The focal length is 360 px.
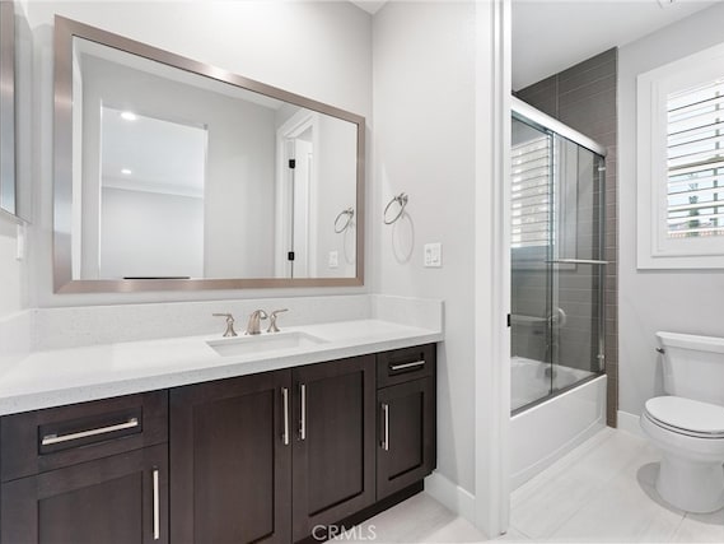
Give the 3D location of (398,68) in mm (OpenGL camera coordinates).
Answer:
(210, 1153, -2024)

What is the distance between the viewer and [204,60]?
5.44 feet

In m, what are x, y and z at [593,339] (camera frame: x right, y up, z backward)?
(1.68, -0.49, -2.58)

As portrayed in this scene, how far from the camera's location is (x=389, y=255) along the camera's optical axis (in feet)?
6.77

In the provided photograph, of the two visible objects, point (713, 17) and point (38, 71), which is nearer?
point (38, 71)

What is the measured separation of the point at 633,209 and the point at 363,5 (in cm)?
218

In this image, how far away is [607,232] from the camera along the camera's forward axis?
2530mm

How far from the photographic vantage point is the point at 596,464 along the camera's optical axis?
6.67ft

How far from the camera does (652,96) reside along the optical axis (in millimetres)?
2299

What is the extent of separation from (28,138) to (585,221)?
3.10 metres

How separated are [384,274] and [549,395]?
4.02 feet

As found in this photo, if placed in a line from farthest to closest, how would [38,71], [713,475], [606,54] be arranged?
[606,54]
[713,475]
[38,71]

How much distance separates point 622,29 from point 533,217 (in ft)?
4.32

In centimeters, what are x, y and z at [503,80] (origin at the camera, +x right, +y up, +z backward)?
(60, 81, -152)

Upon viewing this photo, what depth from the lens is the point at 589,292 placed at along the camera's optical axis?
258 cm

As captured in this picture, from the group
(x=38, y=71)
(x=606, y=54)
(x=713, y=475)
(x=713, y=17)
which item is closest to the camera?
(x=38, y=71)

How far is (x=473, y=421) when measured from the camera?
1590 millimetres

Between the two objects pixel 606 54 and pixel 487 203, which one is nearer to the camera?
pixel 487 203

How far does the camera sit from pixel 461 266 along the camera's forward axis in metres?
1.65

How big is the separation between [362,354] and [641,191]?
2.22 meters

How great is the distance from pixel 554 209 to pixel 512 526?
189cm

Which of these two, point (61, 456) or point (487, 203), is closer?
point (61, 456)

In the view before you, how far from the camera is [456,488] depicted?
166 cm
